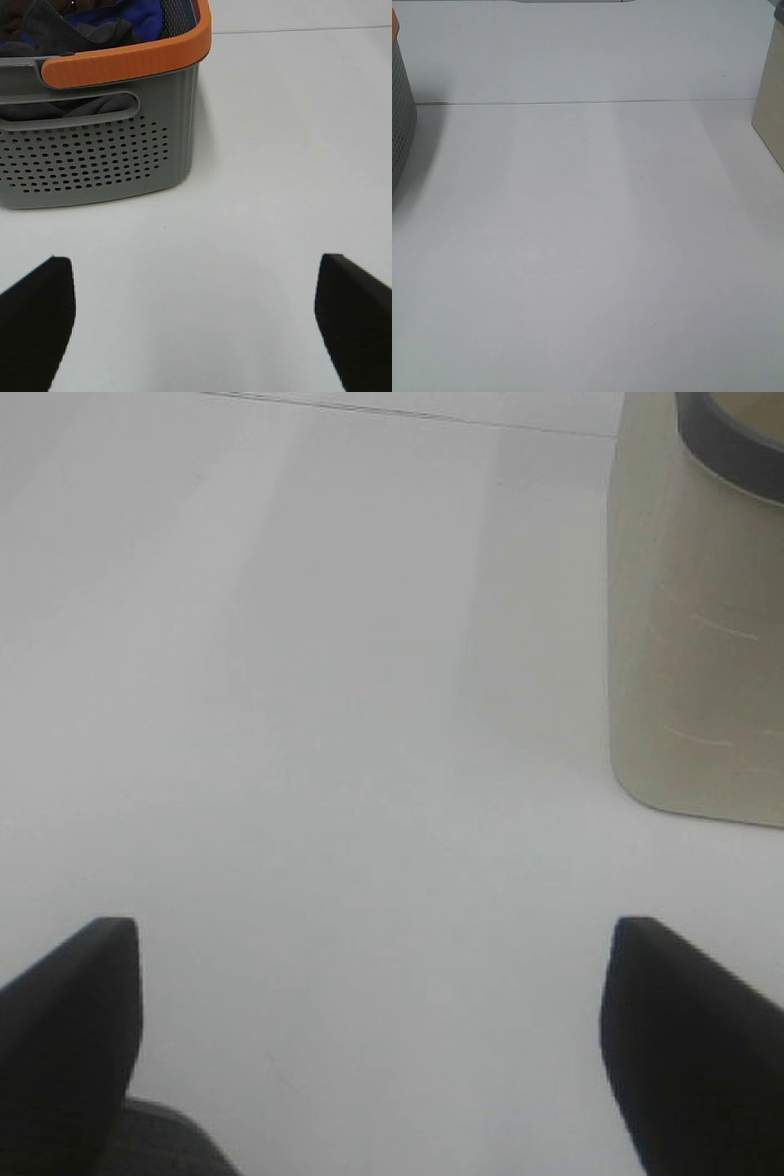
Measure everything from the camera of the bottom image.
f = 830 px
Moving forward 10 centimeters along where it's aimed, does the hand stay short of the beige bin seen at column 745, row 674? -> yes
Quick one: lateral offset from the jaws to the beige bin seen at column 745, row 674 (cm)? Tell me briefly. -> About 15.6 centimeters right.
